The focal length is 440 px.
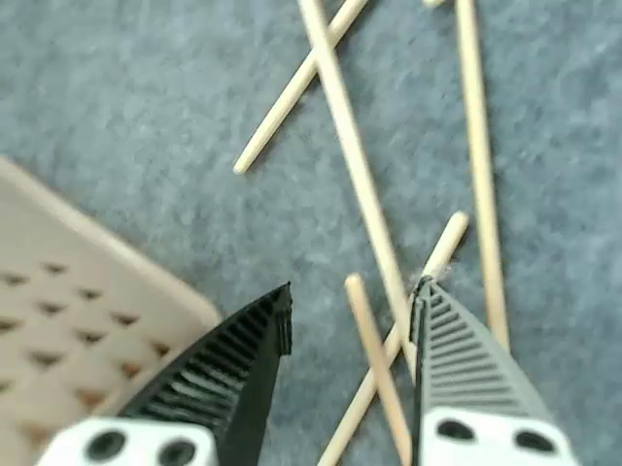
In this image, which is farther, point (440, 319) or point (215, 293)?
point (215, 293)

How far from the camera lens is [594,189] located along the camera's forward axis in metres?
0.131

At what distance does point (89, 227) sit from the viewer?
0.176 meters

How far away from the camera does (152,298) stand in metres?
0.159

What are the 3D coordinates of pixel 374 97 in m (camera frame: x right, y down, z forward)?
(0.021, -0.045, 0.145)

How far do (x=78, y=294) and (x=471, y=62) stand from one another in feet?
0.466

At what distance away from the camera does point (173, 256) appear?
0.571 ft

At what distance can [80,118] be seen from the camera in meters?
0.179

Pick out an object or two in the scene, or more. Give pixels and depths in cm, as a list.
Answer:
- chopstick (375, 358): 15.0 cm
- basket wall (67, 300): 13.5 cm

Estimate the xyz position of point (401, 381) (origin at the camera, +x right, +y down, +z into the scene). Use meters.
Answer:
(0.032, 0.052, 0.154)

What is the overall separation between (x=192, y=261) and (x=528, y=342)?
0.122 meters

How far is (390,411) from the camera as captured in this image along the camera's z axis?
0.151 metres

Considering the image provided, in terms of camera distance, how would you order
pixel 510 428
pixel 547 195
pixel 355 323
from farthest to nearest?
pixel 355 323 > pixel 547 195 > pixel 510 428

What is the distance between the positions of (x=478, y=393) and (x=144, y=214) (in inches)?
5.51

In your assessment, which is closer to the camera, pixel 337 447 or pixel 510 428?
pixel 510 428

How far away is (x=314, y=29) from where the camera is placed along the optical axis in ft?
0.469

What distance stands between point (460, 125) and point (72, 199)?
0.508ft

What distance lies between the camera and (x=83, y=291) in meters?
0.143
